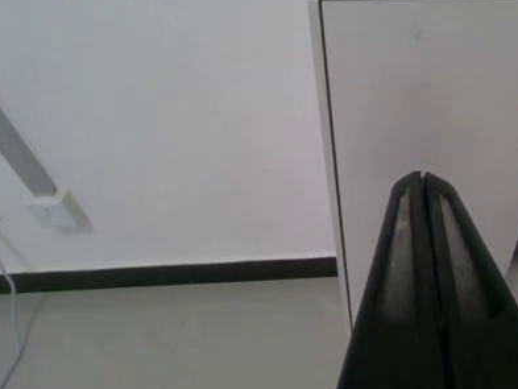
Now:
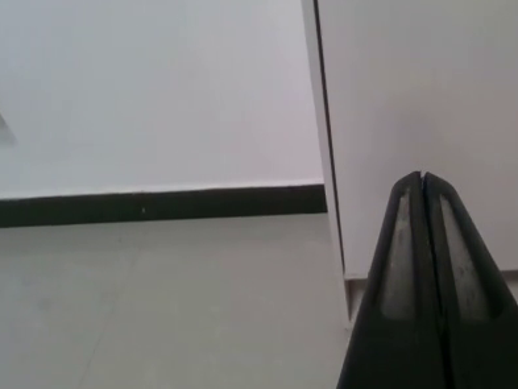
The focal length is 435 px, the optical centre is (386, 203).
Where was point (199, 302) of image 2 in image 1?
[239, 356]
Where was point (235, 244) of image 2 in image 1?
[263, 305]
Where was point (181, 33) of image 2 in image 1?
[229, 161]
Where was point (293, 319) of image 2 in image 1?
[312, 371]
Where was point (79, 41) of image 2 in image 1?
[151, 167]
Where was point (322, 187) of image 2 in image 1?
[333, 259]
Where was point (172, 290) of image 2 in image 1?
[216, 346]
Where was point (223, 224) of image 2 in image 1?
[253, 287]
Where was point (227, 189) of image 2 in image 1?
[257, 261]
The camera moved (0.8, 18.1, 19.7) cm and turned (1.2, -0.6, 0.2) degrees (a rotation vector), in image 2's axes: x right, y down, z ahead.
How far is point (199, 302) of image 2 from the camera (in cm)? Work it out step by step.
In image 1: (239, 356)
Lens distortion: small
Corrected for the turn = (239, 356) rotated by (-1.2, 0.6, -0.2) degrees = (244, 366)
Disparity in y = 366 − 302 = 64 px
Pixels from centre = 366 − 203 = 163 px
Depth = (focal length × move down − pixels from centre × move ahead) / disparity = (435 × 18.1 − 163 × 19.7) / 64 = (7873.5 − 3211.1) / 64 = 4662.4 / 64 = 72.8 cm
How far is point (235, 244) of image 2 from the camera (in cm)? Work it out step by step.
In image 1: (263, 305)
Lens distortion: small
Corrected for the turn = (263, 305) rotated by (-1.2, 0.6, -0.2) degrees = (268, 315)
Disparity in y = 315 − 244 = 71 px
Pixels from centre = 315 − 203 = 112 px
Depth = (focal length × move down − pixels from centre × move ahead) / disparity = (435 × 18.1 − 112 × 19.7) / 71 = (7873.5 − 2206.4) / 71 = 5667.1 / 71 = 79.8 cm
